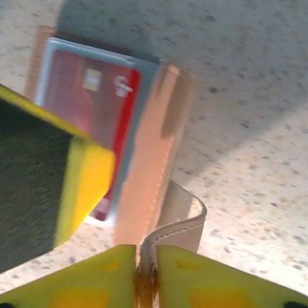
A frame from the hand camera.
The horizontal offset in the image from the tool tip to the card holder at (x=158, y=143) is 0.7 cm to the right.
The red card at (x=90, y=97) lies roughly 12.5 cm from the fingertips.
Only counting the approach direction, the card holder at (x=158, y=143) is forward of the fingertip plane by 11.1 cm.
